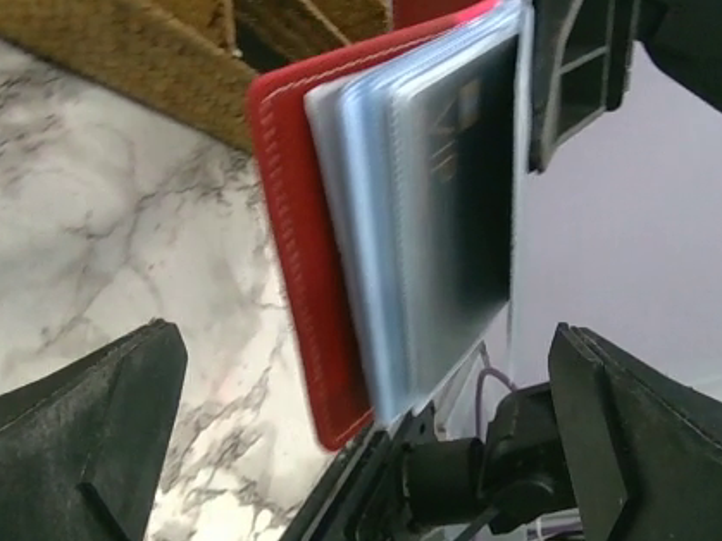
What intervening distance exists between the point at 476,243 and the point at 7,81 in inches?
8.45

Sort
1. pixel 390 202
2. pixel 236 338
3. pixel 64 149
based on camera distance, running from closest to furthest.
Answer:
pixel 390 202, pixel 64 149, pixel 236 338

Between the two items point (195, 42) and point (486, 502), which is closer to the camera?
point (195, 42)

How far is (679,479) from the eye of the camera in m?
0.08

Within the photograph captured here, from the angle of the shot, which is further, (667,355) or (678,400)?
(667,355)

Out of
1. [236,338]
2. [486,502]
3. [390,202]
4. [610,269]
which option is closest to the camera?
[390,202]

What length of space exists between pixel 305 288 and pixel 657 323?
66.4 cm

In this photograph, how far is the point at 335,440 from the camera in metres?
0.18

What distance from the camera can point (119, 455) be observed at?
117 millimetres

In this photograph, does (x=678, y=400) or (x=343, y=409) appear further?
(x=343, y=409)

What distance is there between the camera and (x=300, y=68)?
0.432 feet

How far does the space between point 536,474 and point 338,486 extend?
0.428 feet

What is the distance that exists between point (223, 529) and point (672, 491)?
29.5cm

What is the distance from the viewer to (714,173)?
25.84 inches

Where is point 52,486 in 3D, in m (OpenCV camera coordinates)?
(-0.042, 0.030, 0.095)

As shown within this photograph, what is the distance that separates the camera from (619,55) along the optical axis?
0.25 m

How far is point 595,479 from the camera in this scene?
117 mm

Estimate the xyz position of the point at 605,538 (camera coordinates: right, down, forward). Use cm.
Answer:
(4.1, 4.4, 11.0)

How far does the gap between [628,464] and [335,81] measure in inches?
3.51

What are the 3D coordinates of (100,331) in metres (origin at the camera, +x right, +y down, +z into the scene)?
(-0.112, 0.026, 0.298)

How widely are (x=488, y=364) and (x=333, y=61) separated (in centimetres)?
70.4

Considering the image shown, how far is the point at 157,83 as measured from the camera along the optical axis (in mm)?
329

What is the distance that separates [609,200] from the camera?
0.70 m
